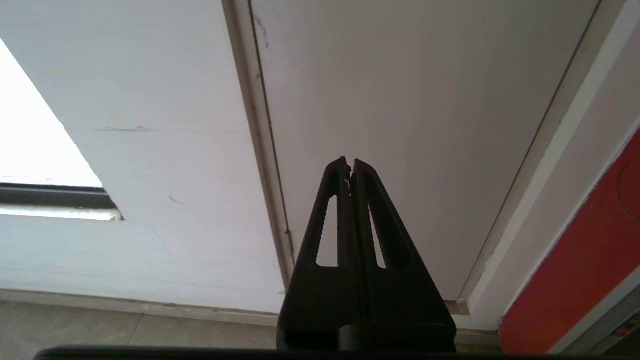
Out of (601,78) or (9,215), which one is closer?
(601,78)

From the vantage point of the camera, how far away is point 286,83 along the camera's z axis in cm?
58.8

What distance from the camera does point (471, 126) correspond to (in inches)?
23.74

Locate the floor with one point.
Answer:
(125,334)

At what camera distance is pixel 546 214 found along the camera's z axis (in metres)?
0.68

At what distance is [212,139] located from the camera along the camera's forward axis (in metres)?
0.65

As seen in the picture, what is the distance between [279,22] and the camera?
1.707 ft

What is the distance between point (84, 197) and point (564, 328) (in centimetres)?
121.6

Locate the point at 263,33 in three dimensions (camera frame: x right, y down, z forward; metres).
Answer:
(-0.097, -0.245, 0.533)

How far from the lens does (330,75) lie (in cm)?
56.9

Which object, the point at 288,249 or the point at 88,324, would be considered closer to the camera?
the point at 288,249

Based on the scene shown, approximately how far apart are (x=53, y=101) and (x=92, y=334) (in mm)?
949

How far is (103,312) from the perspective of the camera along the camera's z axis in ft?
4.04

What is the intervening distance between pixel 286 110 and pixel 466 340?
953 millimetres

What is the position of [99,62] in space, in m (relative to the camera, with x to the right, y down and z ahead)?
(-0.389, -0.209, 0.565)

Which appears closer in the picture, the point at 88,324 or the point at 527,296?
the point at 527,296

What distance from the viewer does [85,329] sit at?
1.19 meters

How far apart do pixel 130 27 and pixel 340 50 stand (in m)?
0.34
